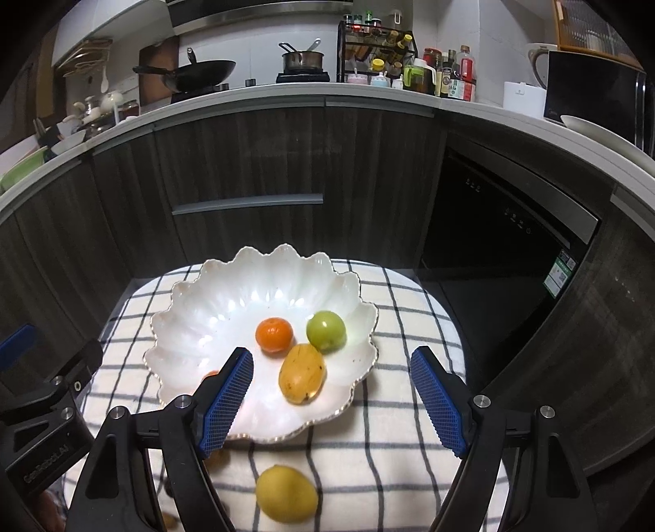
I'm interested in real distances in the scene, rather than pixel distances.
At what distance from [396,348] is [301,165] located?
0.664 meters

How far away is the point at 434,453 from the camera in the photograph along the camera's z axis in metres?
0.216

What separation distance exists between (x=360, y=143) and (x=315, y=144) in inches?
5.69

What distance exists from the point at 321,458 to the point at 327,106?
2.705ft

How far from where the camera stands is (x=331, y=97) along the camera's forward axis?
1.998 ft

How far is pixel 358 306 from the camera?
313 millimetres

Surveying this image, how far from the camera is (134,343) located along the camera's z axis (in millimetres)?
304

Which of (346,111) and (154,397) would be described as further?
(346,111)

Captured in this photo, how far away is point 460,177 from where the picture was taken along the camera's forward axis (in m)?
0.634

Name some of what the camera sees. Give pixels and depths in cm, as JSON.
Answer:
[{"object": "checked cloth", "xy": [409, 327], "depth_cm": 35.5}, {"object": "yellow lemon", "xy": [285, 493], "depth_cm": 15.2}, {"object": "yellow-orange mango", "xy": [302, 373], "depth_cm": 25.4}, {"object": "dishwasher", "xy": [512, 229], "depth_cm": 45.0}, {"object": "white scalloped bowl", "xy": [205, 311], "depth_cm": 33.7}, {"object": "green fruit", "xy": [326, 330], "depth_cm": 29.3}]

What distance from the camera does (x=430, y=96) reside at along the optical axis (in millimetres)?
587

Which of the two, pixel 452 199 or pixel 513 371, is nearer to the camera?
pixel 513 371

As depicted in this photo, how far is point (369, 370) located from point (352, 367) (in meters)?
0.042

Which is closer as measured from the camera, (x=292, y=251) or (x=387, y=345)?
(x=387, y=345)

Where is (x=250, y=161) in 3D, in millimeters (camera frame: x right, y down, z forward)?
(-265, -393, 731)

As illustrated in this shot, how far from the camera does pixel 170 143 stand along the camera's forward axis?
24.86 inches

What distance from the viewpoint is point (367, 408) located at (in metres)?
0.266

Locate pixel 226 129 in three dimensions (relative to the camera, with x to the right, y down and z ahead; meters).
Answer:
(-0.330, -0.481, 0.645)
